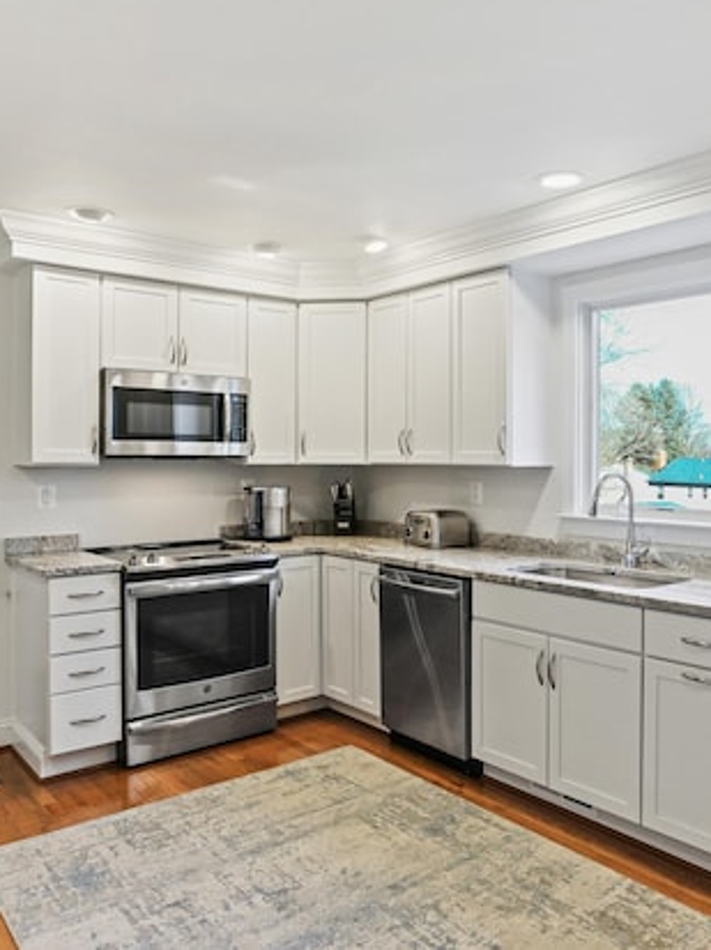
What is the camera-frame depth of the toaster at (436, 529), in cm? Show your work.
Opposite edges: (404, 529), (476, 529)
Real span across the view ≈ 38.0 cm
Span in the image = 476 − 404 = 72 px
Focal length ≈ 800 px
Distance = focal length × real span ÷ span in the image = 800 × 38.0 ÷ 72 = 422.2 cm
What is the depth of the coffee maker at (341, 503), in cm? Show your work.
Opposite edges: (341, 480), (345, 535)
Real span across the view ≈ 33.6 cm
Span in the image = √((345 − 341)² + (535 − 480)²) = 55 px
Distance = focal length × real span ÷ span in the image = 800 × 33.6 ÷ 55 = 488.7 cm
